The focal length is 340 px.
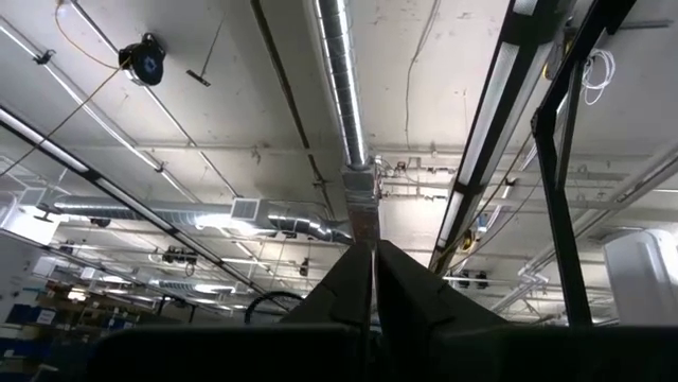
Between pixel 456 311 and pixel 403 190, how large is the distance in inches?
145.08

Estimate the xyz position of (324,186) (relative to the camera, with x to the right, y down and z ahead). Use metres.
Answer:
(-0.192, -0.090, 3.805)

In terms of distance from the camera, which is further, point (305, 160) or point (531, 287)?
point (531, 287)

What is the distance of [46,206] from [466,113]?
5.223m

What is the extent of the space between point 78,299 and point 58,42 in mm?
4795

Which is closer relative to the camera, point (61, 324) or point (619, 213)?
point (619, 213)

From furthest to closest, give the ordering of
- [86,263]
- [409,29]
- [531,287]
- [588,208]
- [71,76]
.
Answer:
1. [86,263]
2. [531,287]
3. [588,208]
4. [71,76]
5. [409,29]

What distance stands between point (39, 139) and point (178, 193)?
5.064 feet

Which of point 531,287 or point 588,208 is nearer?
point 588,208

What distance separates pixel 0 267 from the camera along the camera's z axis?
4876 millimetres

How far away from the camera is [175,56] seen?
2.473 meters

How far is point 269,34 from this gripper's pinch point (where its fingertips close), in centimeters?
242.2

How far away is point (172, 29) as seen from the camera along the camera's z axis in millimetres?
2276

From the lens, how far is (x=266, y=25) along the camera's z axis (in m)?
2.180

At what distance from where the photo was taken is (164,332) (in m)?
0.035

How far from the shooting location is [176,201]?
171.96 inches

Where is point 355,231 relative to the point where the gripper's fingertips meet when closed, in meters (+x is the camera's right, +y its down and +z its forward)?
(0.150, 0.429, 4.009)

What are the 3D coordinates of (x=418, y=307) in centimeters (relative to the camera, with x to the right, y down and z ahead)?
(1.4, 2.1, 6.4)

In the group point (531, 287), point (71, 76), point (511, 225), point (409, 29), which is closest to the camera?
point (409, 29)

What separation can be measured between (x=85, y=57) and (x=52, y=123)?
1.132 metres

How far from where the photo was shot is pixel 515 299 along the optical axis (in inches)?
207.31

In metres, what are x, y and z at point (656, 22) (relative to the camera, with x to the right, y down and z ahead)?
(1.773, -0.966, 1.922)

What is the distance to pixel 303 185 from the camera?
12.619 ft

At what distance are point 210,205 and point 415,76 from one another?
9.961ft

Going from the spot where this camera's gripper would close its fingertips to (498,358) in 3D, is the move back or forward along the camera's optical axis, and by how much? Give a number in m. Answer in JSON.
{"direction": "back", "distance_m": 0.072}

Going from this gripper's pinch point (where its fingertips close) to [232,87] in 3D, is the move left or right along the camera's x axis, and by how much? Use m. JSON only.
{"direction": "left", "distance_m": 0.868}

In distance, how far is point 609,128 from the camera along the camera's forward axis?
8.798 feet
